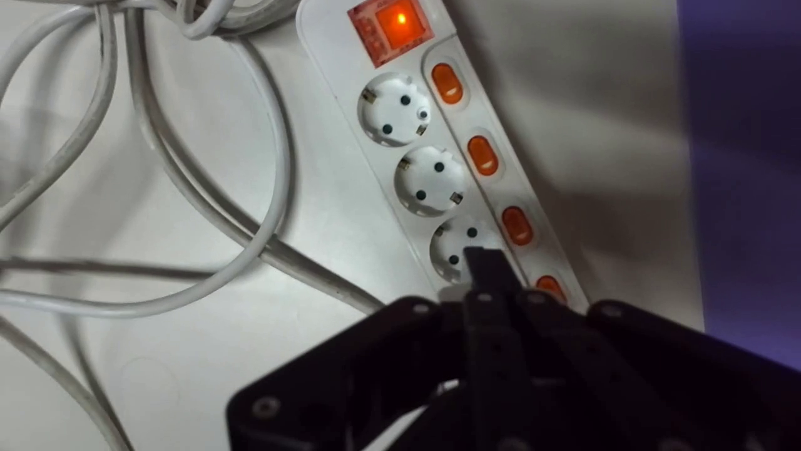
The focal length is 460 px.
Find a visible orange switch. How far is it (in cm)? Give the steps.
Location: (482, 154)
Endpoints: (473, 137), (493, 174)
Apparent size = √((493 − 473)² + (174 − 137)²) = 42 px
Real size ≈ 2.2 cm
Depth = focal length × real size ÷ apparent size = 460 × 2.2 ÷ 42 = 24.1 cm
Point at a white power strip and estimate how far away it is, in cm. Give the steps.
Location: (382, 44)
Endpoints: (381, 187), (501, 125)
Apparent size = √((501 − 381)² + (187 − 125)²) = 135 px
Real size ≈ 7.2 cm
Depth = focal length × real size ÷ apparent size = 460 × 7.2 ÷ 135 = 24.5 cm
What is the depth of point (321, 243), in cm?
29.1
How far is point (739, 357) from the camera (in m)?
0.103
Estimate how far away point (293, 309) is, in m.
0.298
